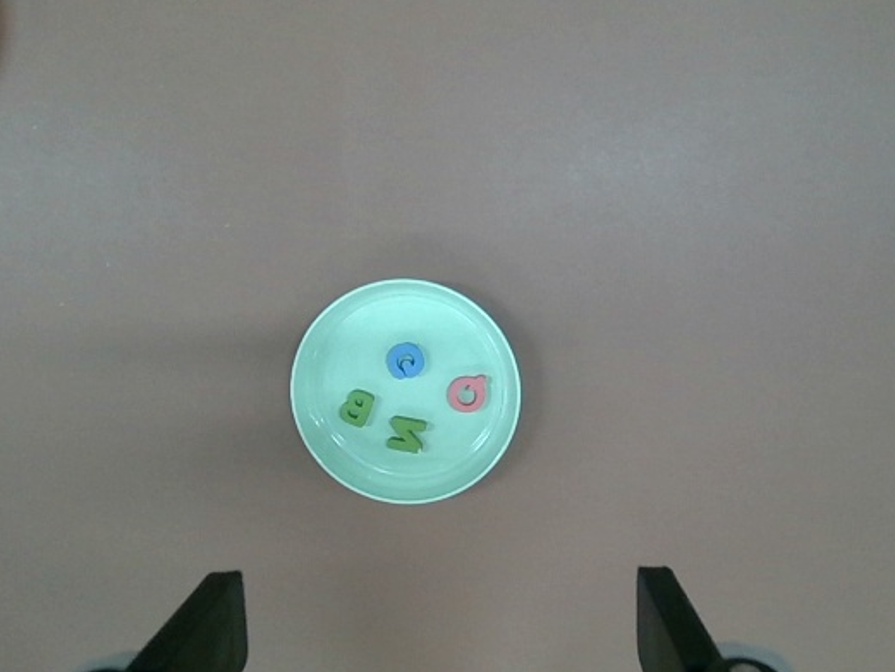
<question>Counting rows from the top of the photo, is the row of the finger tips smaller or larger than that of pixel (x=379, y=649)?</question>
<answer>The row number is smaller for the finger tips.</answer>
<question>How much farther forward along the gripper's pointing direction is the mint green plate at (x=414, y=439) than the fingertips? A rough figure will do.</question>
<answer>About 17 in, forward only.</answer>
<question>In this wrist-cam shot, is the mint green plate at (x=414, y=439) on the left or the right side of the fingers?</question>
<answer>Hmm, left.</answer>
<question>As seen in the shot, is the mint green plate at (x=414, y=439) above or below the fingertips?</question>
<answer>In the shot, the mint green plate at (x=414, y=439) is above the fingertips.</answer>
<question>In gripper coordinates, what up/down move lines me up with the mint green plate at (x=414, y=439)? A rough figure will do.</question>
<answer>The gripper should go 3 in down.</answer>
